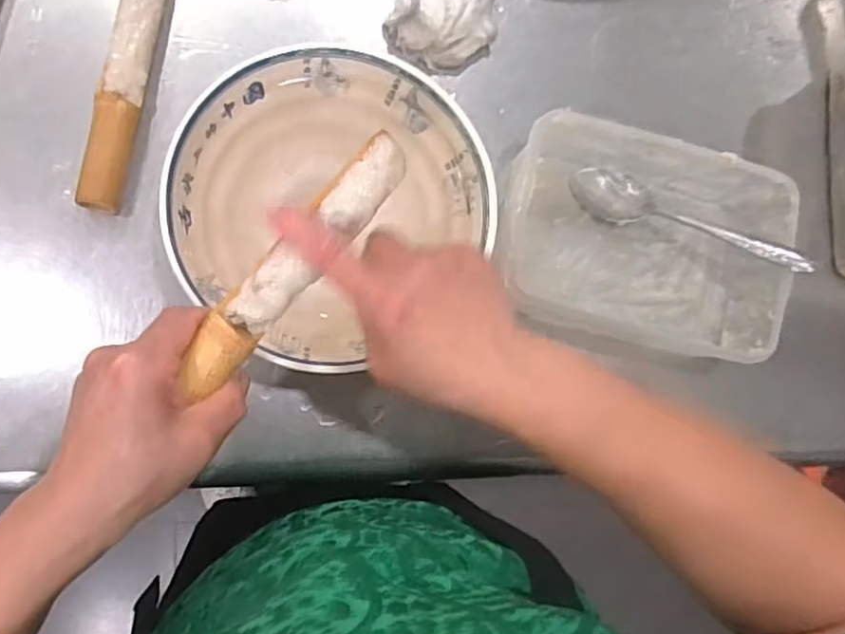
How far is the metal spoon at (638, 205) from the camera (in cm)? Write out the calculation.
Edge pixels: (570, 181), (813, 273)
Physical size across the view: about 20.3 cm
Apparent size = sqrt((813 - 570)^2 + (273 - 181)^2) = 260 px
Focal length: about 660 px
Distance from the camera = focal length * physical size / apparent size = 660 * 20.3 / 260 = 51.5 cm
